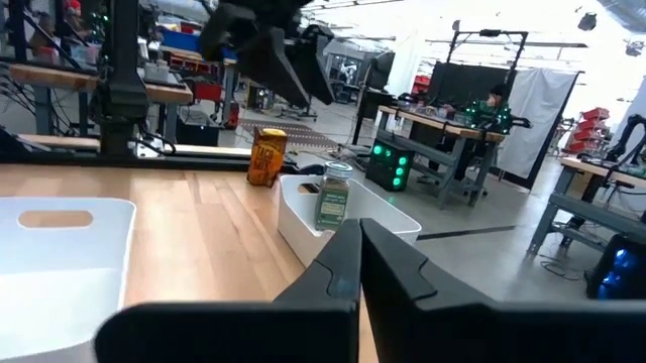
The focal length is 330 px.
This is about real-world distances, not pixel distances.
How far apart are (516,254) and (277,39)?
298.2 cm

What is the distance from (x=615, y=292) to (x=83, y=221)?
2.90 meters

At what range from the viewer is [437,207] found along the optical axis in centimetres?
344.3

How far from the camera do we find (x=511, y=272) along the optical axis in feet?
7.78

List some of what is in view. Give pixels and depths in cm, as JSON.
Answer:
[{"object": "brown-orange packet", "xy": [267, 158], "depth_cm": 66.6}, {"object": "green-capped jar", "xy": [332, 198], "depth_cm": 51.2}]

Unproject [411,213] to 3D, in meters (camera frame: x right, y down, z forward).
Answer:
(0.847, 0.308, 3.137)

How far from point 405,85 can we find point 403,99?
531mm

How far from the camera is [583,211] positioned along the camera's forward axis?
2.40 metres

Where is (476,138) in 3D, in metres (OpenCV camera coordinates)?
(1.466, -0.402, 3.110)

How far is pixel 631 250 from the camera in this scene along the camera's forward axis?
2077 millimetres

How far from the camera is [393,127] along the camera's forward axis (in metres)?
4.01

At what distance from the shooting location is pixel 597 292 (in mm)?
2233

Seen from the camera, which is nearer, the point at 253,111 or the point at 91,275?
the point at 91,275

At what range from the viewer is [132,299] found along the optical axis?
12.69 inches

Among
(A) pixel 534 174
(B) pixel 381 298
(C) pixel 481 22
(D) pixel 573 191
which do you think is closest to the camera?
(B) pixel 381 298

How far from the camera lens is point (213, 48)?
11.47 inches

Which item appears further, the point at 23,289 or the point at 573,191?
the point at 573,191

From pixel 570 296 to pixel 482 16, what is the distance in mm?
4241
